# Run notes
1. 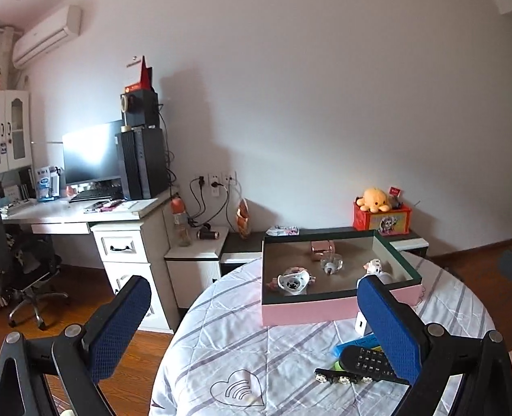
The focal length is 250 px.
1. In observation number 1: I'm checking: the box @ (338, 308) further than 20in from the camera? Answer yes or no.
no
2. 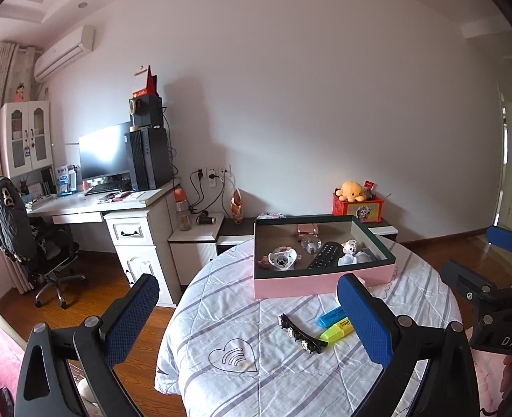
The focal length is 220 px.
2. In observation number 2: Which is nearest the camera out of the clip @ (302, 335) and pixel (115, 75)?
The clip @ (302, 335) is closest.
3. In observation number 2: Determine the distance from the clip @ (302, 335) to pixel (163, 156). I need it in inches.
Approximately 50.3in.
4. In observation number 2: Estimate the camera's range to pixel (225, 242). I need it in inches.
47.9in.
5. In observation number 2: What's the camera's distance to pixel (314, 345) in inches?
Depth: 9.8in.
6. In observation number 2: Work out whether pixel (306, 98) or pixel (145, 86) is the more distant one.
It's pixel (306, 98).
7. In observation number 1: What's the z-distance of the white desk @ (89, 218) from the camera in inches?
The depth is 39.7in.
